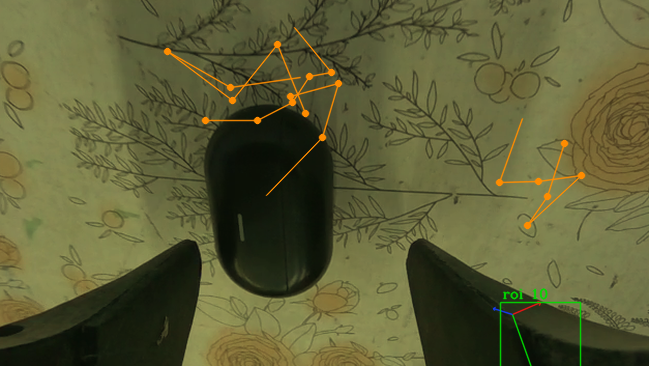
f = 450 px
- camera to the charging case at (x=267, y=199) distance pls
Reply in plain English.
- From the lens, the charging case at (x=267, y=199) is about 5.1 inches away.
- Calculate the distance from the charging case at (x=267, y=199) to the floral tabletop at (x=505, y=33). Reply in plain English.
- As the crow flies, the charging case at (x=267, y=199) to the floral tabletop at (x=505, y=33) is 3.2 inches.
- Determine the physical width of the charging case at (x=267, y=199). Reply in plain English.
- The charging case at (x=267, y=199) is approximately 1.5 inches in width.
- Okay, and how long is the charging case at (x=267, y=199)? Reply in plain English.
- The estimated length of the charging case at (x=267, y=199) is 2.3 inches.
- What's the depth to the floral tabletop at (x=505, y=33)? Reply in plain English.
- The z-distance from the camera to the floral tabletop at (x=505, y=33) is 4.9 inches.
